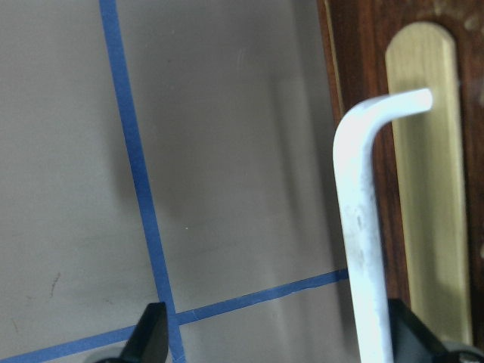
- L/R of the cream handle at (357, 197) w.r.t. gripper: right
